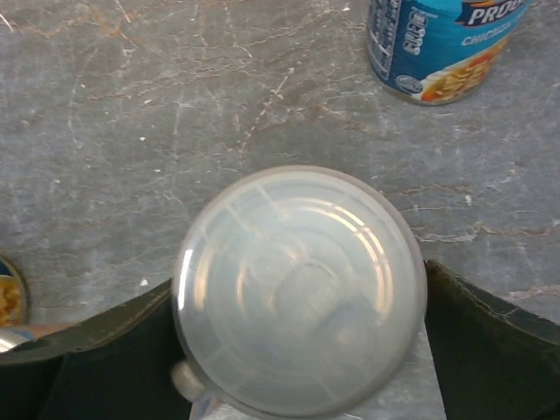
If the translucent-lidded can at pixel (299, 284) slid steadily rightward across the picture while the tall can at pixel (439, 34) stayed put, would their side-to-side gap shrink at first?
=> yes
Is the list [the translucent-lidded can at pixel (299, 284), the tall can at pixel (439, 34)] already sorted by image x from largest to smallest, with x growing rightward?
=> no
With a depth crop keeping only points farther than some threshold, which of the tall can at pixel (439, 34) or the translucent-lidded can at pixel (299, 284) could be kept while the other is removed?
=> the tall can
